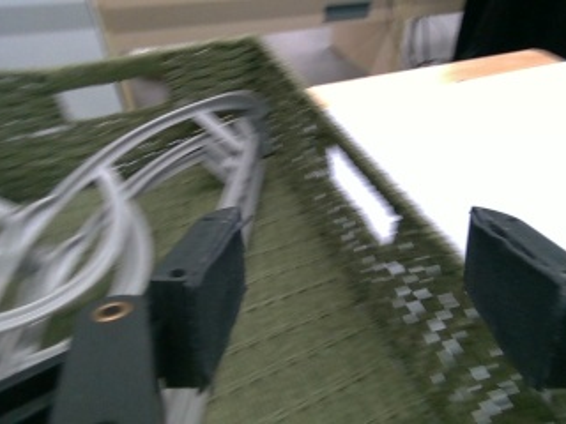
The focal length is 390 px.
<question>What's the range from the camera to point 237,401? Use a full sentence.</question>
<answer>Point 237,401 appears at a camera distance of 22.5 centimetres.</answer>
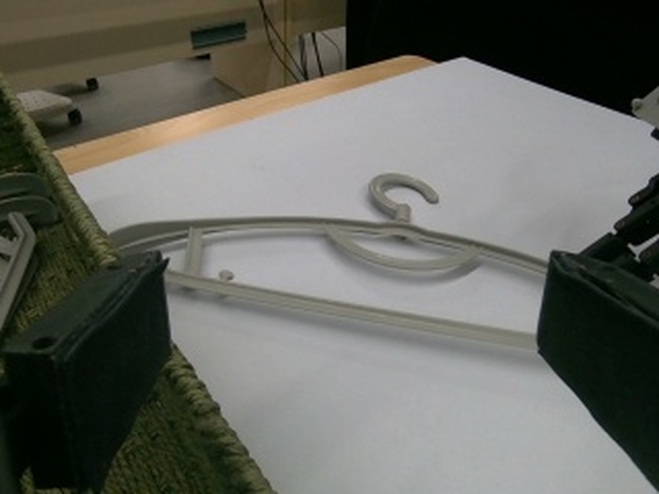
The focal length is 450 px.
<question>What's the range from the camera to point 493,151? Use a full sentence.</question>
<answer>Point 493,151 appears at a camera distance of 48.5 centimetres.</answer>
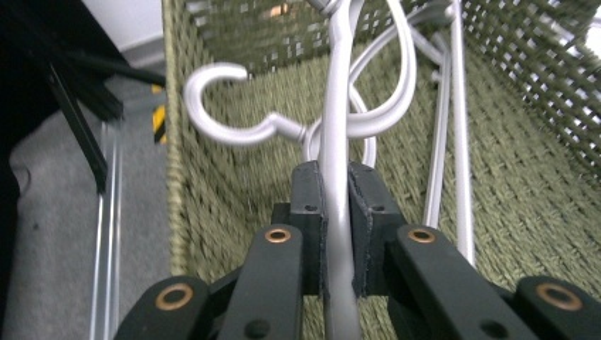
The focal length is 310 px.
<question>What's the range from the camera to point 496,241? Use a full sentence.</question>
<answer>Point 496,241 appears at a camera distance of 20.8 centimetres.</answer>
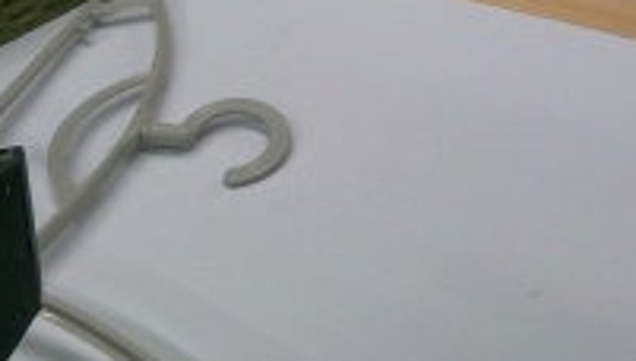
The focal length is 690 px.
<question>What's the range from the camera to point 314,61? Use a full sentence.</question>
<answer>Point 314,61 appears at a camera distance of 43.9 centimetres.</answer>
